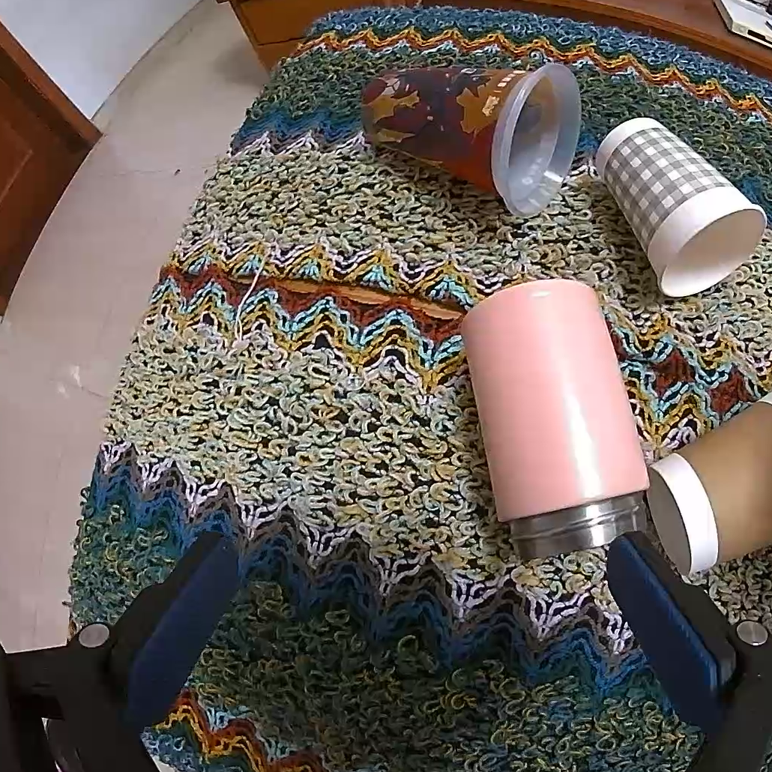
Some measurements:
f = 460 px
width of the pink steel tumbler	5.8 centimetres
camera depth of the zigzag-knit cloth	19.3 centimetres
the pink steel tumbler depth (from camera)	15.6 centimetres
